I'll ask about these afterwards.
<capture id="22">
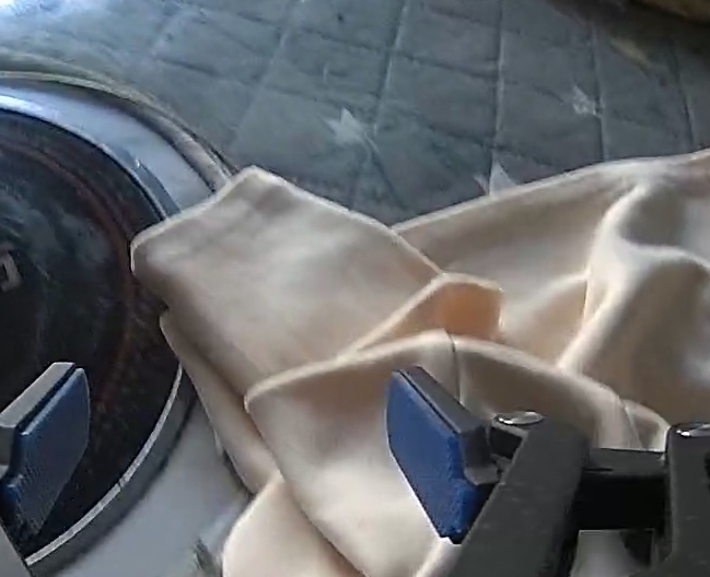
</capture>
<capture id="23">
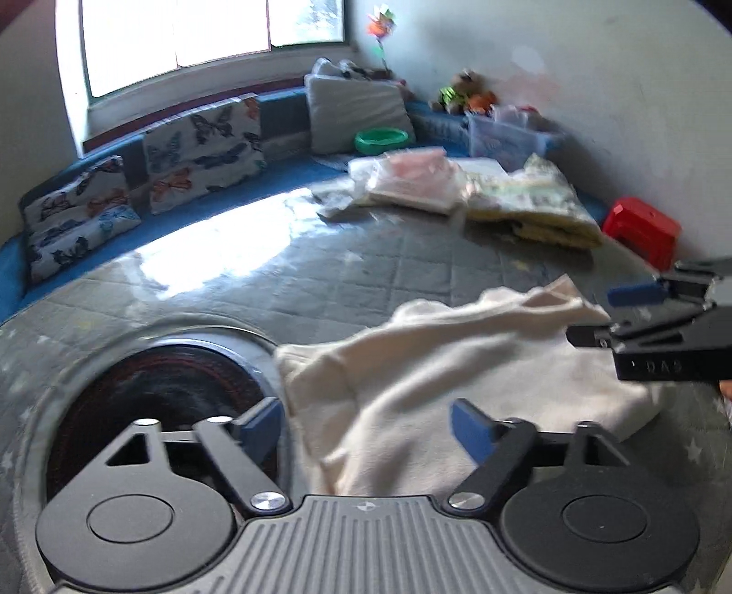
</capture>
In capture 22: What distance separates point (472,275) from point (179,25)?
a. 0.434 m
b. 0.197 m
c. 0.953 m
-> b. 0.197 m
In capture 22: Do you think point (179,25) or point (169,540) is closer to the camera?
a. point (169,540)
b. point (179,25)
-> a. point (169,540)
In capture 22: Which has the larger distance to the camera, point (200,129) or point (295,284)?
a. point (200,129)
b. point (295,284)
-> a. point (200,129)
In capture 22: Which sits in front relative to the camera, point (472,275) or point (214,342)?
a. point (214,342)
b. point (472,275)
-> a. point (214,342)
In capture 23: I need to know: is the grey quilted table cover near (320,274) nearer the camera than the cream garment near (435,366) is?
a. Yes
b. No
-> b. No
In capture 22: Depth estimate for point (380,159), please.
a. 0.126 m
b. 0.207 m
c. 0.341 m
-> c. 0.341 m
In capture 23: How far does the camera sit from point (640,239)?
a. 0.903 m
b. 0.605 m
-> a. 0.903 m
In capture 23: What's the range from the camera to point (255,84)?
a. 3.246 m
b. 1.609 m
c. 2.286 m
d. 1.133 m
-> b. 1.609 m
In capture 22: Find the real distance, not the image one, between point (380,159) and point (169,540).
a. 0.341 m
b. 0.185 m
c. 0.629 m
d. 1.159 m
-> b. 0.185 m
